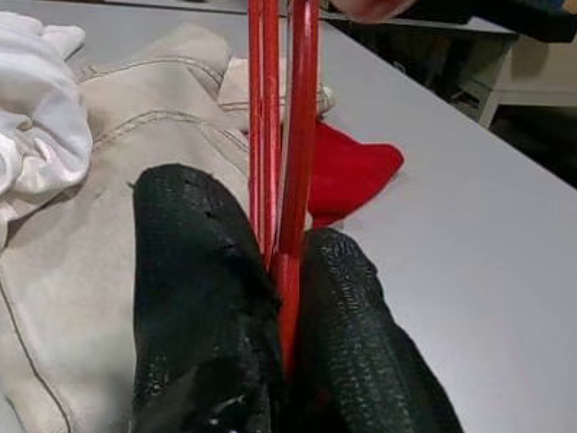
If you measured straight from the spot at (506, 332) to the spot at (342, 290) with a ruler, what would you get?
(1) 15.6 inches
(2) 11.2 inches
2
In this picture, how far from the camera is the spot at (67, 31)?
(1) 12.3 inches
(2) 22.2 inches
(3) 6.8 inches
2
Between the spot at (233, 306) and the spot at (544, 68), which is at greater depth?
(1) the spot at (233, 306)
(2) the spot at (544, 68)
2
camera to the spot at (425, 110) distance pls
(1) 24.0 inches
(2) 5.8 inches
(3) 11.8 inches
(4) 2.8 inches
1
